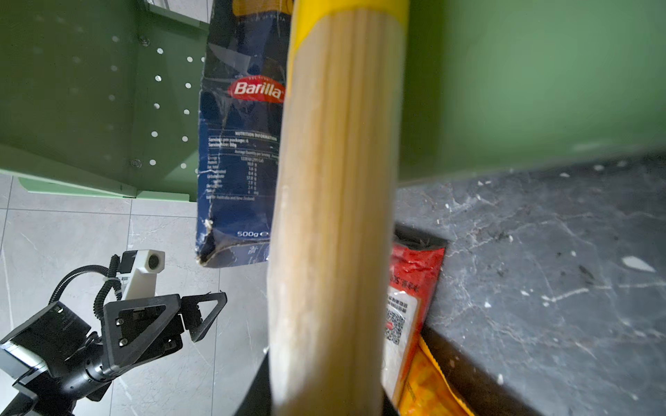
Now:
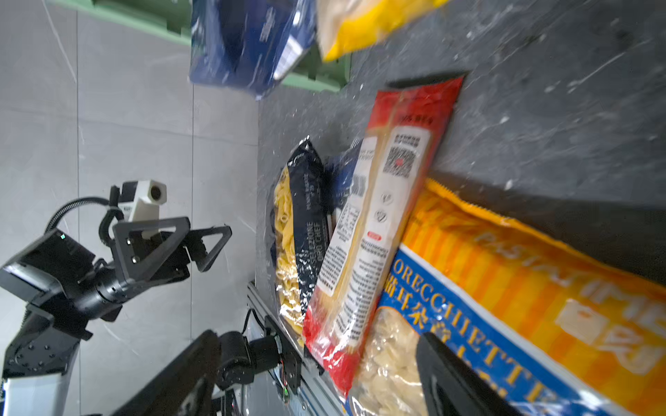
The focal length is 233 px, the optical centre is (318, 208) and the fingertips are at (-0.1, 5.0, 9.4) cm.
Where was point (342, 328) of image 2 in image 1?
out of view
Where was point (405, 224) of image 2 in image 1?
[400, 390]
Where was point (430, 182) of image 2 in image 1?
[423, 343]
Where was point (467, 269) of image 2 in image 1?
out of view
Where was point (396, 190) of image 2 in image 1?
[388, 356]
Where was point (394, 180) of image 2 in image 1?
[386, 344]
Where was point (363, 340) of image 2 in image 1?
out of view
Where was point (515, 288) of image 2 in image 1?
out of view
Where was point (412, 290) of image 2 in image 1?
out of view
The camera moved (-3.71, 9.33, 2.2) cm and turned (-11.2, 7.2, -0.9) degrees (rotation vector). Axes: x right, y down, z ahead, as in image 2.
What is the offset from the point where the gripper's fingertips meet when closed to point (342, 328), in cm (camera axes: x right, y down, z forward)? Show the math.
Match in image 1: out of view, so can't triangulate
Depth by eye ≈ 22.8 cm
Right of the camera ≈ 2.3 cm
Down from the camera ≈ 11.0 cm
From the fingertips = (right, down, depth) − fingertips = (2.3, 11.0, 22.8) − (-0.1, 5.0, 9.4) = (2.4, 6.0, 13.4) cm
Between the fingers? no
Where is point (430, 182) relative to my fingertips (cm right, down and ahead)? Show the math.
Match in image 1: (423, 343)
Lens distortion: small, but non-square pixels can throw off triangulation
Depth by eye ≈ 21.4 cm
Right of the camera ≈ 10.3 cm
Down from the camera ≈ -2.2 cm
From the fingertips = (right, down, depth) − fingertips = (10.3, -2.2, 21.4) − (-0.1, 5.0, 9.4) = (10.4, -7.2, 12.0) cm
Between the fingers? no
